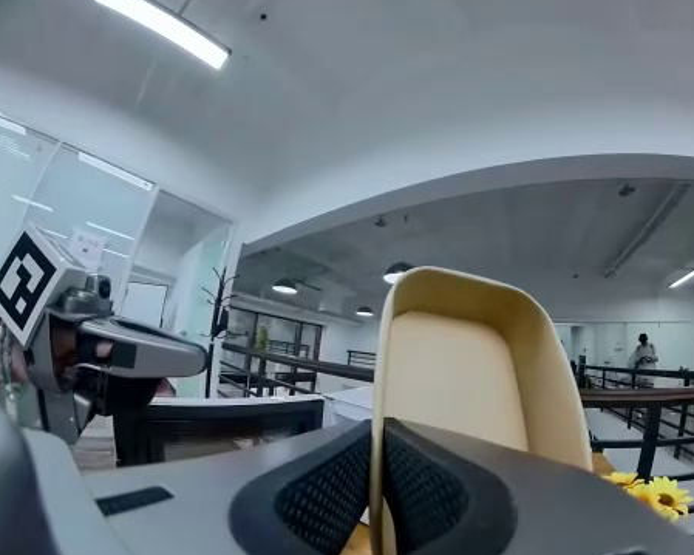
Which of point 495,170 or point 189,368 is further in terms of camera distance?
point 495,170

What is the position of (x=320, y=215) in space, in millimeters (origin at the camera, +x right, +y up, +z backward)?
(-225, 522, -1988)

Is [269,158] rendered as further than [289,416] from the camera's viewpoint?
Yes

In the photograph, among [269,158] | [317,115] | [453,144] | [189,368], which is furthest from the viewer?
[269,158]

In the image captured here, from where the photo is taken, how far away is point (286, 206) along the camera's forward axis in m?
2.433

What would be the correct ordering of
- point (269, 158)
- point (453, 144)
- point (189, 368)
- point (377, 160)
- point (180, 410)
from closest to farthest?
point (189, 368) → point (180, 410) → point (453, 144) → point (377, 160) → point (269, 158)

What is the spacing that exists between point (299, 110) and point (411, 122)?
4.707ft

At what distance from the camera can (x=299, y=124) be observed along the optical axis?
259.3 centimetres

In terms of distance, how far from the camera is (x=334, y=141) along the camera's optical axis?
89.37 inches

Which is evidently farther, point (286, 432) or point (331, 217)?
point (331, 217)

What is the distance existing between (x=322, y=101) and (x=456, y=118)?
1530 mm

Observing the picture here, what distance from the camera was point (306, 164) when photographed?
247.7 cm

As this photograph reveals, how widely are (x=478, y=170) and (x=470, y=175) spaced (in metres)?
0.056

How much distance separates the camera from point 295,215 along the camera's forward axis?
7.335ft

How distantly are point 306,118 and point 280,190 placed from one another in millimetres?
890

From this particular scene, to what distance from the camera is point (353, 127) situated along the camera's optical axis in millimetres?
2147

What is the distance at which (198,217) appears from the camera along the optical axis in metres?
2.576

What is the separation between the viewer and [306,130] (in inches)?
105.02

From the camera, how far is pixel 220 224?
2709mm

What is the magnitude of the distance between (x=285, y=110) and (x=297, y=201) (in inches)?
45.87

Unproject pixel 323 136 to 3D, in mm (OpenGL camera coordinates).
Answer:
(-282, 1541, -2444)

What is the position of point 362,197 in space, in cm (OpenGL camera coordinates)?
(10.5, 59.5, -171.0)

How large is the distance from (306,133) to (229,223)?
139.1 centimetres
